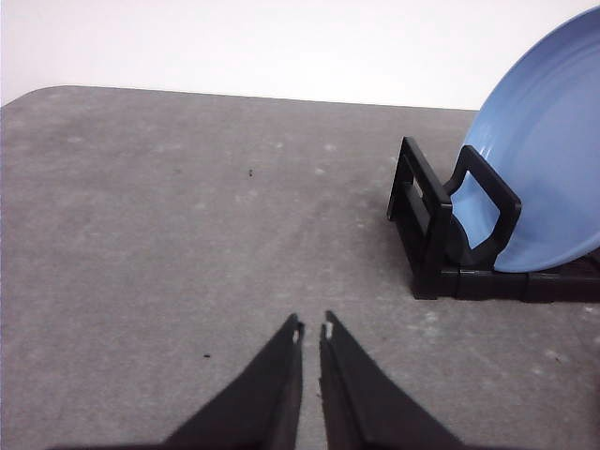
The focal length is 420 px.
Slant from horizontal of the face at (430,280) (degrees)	85
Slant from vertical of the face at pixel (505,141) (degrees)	29
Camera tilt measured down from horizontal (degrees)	33
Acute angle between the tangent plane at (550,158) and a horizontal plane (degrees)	66
